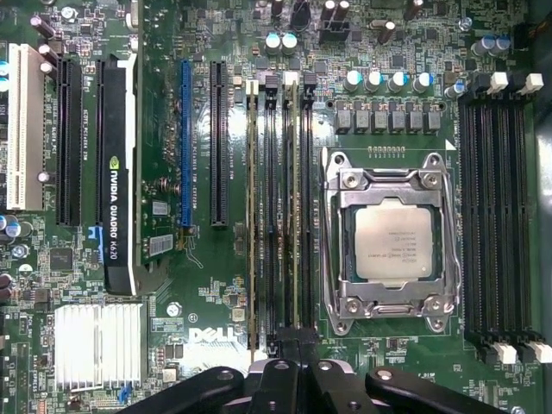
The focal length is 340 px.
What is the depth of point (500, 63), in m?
0.20
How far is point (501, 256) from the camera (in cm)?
19.4
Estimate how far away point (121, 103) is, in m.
0.12
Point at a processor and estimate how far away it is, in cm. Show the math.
Position in the image: (392, 246)
Endpoints: (394, 198), (394, 284)
Size in the image = 284 - 198 = 86 px
Real size: about 4.7 cm
Distance from the camera = focal length * real size / size in the image = 340 * 4.7 / 86 = 18.6 cm
